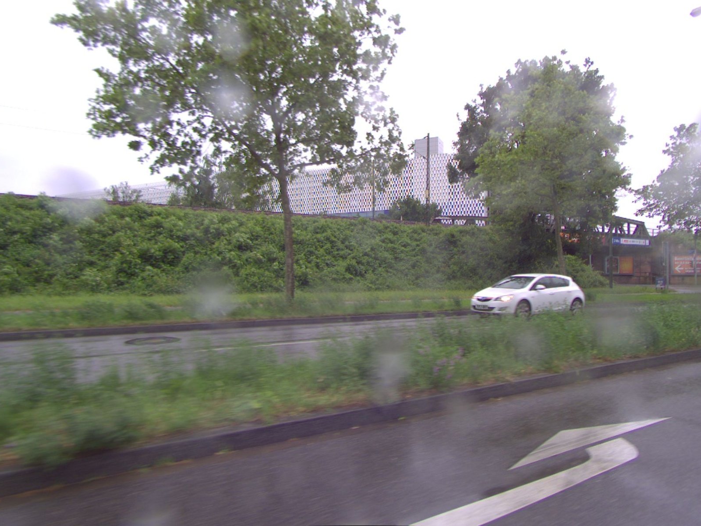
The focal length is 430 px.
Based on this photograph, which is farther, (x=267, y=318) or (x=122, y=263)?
(x=122, y=263)

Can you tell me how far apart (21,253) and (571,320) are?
25265 millimetres

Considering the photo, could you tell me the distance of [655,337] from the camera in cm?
707

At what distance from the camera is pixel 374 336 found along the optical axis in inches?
213

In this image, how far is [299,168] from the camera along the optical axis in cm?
1675

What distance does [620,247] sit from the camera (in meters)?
63.0

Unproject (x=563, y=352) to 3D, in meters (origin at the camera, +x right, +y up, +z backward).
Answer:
(3.14, -1.27, -6.25)

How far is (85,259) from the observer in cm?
2344

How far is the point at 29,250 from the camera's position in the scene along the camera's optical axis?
22.5 metres

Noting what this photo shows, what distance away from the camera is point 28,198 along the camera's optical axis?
26322 mm

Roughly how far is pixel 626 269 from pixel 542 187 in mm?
48753

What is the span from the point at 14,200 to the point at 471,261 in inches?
1215

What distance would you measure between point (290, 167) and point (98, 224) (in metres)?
16.4

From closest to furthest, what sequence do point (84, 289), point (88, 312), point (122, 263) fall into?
1. point (88, 312)
2. point (84, 289)
3. point (122, 263)

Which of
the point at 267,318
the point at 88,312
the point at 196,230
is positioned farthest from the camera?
the point at 196,230

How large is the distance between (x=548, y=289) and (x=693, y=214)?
26599 mm

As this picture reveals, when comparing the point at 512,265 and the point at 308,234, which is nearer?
the point at 308,234

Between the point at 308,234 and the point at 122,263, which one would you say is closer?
the point at 122,263

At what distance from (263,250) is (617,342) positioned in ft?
76.2

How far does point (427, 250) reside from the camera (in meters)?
34.8

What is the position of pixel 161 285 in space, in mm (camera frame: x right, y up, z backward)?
(-9567, -1089, -22169)

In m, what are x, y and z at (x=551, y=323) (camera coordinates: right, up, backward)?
(3.01, -0.87, -6.35)

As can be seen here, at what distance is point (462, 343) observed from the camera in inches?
263
